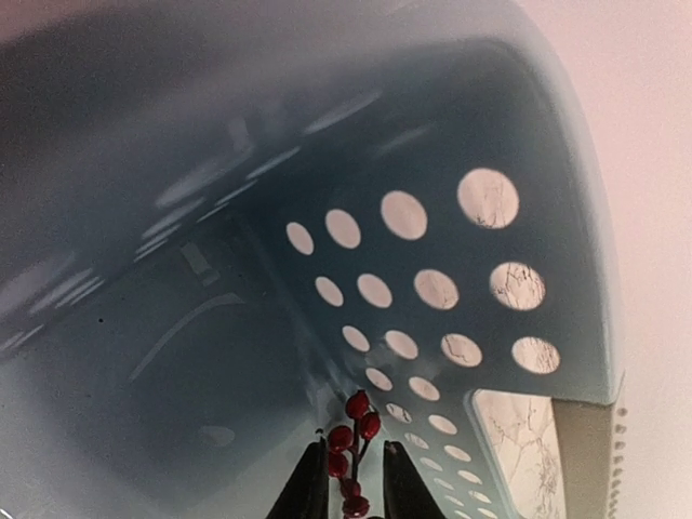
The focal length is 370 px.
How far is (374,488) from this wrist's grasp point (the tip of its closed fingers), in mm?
34

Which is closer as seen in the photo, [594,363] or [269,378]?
[594,363]

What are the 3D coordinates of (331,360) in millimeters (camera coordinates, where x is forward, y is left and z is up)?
(110, 7, -29)

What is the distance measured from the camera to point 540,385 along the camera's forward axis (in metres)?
0.062

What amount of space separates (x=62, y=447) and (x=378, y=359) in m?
0.086

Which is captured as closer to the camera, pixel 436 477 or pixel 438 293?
pixel 438 293

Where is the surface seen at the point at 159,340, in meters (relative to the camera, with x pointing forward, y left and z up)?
(0.081, 0.048, -0.018)

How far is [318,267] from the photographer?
8.5cm

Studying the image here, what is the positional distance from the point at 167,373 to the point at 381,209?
0.067 m

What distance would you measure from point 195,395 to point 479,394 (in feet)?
0.235

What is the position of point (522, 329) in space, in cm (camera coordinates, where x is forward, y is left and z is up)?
(5.8, -2.9, -1.1)

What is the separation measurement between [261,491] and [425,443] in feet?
0.177

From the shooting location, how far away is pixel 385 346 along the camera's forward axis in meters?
0.087

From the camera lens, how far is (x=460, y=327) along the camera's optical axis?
67 millimetres

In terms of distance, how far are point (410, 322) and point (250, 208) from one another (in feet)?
0.159

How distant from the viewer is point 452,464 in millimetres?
102

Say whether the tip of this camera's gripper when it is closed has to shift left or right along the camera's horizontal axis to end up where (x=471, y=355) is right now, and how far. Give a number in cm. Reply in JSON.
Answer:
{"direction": "right", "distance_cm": 2.3}

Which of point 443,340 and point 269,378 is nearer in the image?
point 443,340

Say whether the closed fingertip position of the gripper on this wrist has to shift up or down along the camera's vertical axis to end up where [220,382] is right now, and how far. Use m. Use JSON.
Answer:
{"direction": "up", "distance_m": 0.022}

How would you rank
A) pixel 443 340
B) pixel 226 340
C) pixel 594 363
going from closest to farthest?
pixel 594 363
pixel 443 340
pixel 226 340

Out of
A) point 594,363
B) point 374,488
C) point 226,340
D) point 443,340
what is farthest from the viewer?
point 374,488

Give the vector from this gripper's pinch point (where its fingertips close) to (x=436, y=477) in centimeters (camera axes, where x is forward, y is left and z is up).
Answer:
(2.2, -2.9, -2.3)

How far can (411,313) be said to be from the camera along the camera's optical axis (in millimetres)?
74

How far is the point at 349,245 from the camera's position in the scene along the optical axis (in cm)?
7.4

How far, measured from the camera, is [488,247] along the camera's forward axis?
54 millimetres

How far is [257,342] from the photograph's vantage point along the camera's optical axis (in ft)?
0.324
